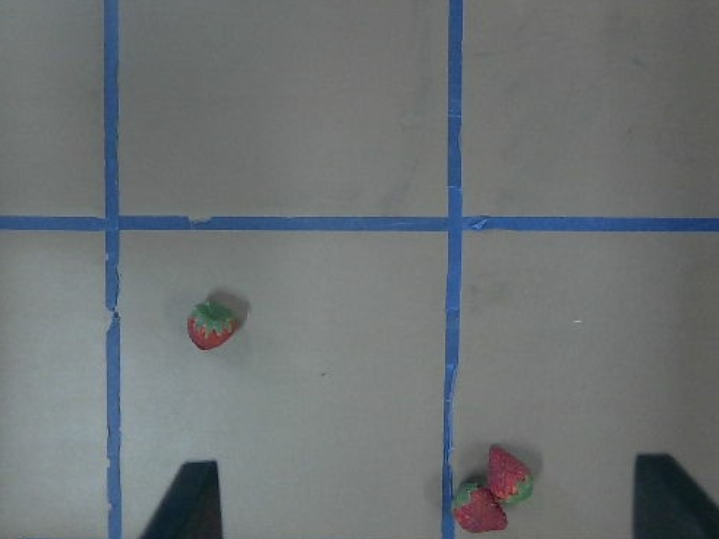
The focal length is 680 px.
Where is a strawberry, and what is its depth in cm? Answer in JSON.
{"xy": [478, 513], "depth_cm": 46.9}
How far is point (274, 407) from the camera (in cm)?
49.0
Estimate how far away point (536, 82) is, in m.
0.480
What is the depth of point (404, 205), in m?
0.484
